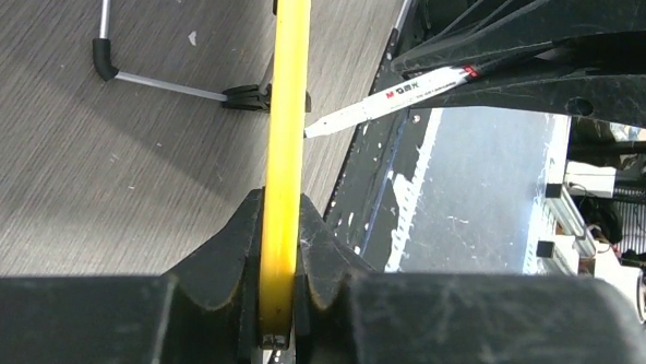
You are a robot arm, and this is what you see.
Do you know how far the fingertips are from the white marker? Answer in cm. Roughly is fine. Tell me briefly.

10 cm away.

